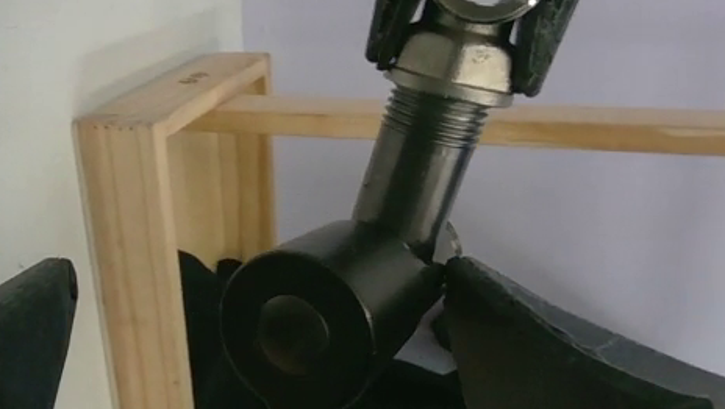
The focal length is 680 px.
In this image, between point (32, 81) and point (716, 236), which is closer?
point (32, 81)

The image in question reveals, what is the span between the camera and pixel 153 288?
1.302 ft

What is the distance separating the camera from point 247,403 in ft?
2.04

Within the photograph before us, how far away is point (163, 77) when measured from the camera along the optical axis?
1.548 ft

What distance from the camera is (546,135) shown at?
42.4 cm

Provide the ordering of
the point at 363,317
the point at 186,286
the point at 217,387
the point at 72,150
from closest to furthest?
the point at 363,317, the point at 72,150, the point at 186,286, the point at 217,387

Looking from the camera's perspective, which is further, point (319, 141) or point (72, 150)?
point (319, 141)

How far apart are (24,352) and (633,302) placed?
68.6cm

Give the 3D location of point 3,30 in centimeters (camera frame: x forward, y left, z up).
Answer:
(29.9, 17.1, 8.3)

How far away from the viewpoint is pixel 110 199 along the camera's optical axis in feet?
1.24

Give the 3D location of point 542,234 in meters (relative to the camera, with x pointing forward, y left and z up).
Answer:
(0.699, -0.174, -0.030)

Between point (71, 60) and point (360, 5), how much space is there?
350 mm

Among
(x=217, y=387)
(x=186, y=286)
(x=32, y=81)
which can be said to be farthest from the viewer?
(x=217, y=387)

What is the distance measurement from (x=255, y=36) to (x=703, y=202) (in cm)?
45.0

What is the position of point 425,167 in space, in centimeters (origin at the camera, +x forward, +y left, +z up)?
(13.5, -1.2, 0.7)

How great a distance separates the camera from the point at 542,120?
427 mm

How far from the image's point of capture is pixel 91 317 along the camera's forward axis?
1.315 feet

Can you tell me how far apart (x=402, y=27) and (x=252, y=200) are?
1.615 feet

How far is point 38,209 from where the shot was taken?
1.105 ft

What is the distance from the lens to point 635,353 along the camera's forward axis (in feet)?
0.32

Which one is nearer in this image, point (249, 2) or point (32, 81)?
point (32, 81)

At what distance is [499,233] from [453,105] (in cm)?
58.5
